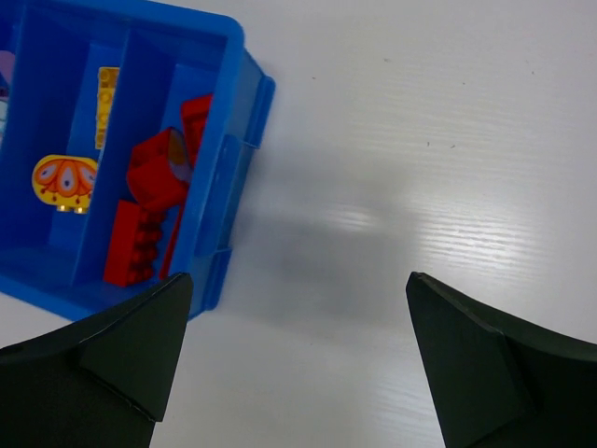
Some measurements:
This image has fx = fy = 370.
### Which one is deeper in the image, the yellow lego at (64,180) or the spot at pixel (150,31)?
the yellow lego at (64,180)

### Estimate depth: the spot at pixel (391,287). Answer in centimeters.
27.0 centimeters

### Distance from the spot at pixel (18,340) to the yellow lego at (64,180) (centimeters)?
17.1 centimeters

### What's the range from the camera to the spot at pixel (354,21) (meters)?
0.268 meters

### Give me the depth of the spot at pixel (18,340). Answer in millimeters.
335 millimeters

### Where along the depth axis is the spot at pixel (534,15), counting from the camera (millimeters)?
246 millimeters

